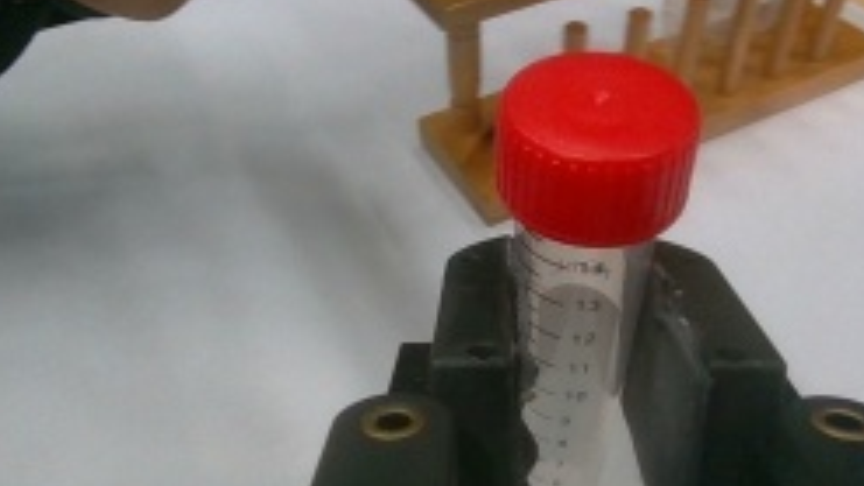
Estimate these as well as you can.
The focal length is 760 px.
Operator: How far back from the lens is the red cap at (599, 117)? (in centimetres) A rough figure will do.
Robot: 7 centimetres
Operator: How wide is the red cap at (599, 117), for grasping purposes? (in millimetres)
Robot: 17 millimetres
